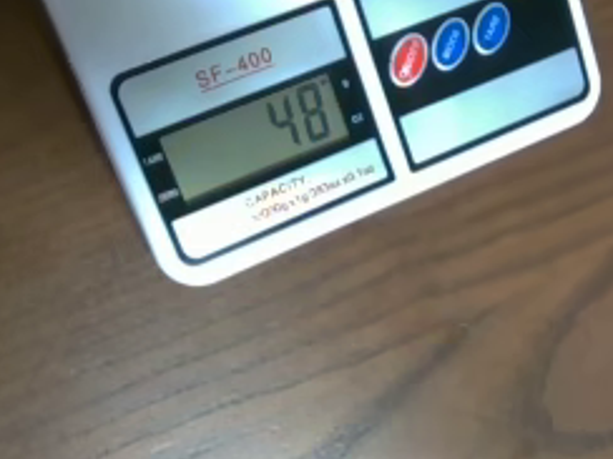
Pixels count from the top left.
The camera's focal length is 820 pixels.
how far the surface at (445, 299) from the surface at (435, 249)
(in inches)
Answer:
Roughly 0.7in.
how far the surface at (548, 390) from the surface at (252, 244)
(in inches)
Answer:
Roughly 4.5in.
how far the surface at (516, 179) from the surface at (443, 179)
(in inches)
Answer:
Roughly 1.4in.
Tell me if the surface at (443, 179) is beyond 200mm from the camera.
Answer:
Yes.
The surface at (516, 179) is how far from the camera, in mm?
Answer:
Roughly 270mm.
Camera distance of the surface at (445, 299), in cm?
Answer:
Roughly 26.3cm.
